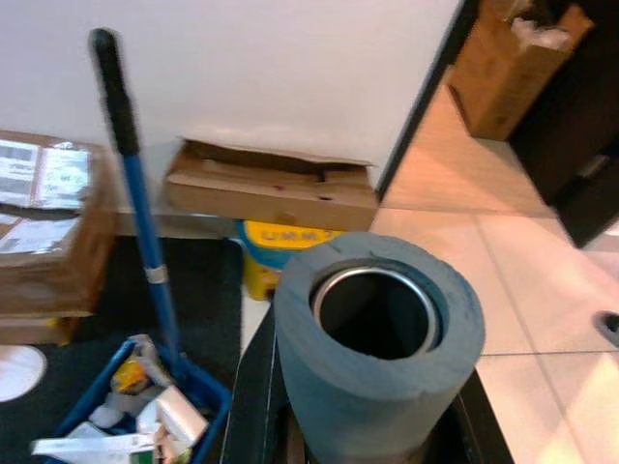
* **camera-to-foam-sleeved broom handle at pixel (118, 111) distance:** 28 cm
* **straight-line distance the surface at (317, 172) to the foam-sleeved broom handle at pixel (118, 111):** 65 cm
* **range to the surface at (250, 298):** 102 cm
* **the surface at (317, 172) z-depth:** 91 cm
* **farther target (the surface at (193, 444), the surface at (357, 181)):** the surface at (357, 181)
